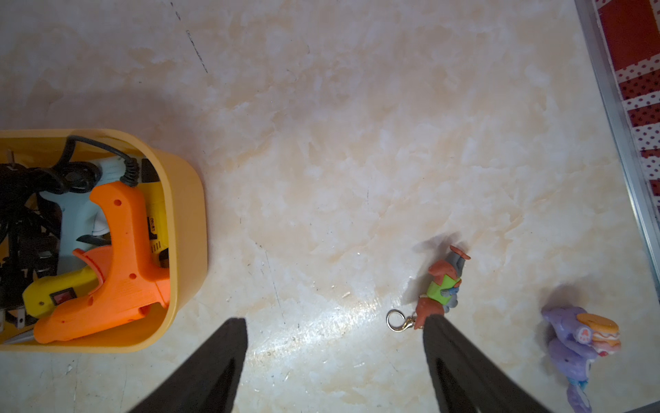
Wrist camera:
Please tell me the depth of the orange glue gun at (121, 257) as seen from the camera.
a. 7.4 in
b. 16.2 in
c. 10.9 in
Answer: a
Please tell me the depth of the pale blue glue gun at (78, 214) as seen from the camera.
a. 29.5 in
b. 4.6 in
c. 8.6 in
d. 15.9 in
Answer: c
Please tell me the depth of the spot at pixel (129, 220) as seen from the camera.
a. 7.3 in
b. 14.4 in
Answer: a
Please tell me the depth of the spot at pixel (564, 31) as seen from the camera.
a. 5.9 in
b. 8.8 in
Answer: b
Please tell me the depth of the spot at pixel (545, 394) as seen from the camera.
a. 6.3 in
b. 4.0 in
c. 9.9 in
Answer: c
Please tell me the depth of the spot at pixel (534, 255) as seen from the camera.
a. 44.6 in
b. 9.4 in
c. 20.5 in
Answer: b
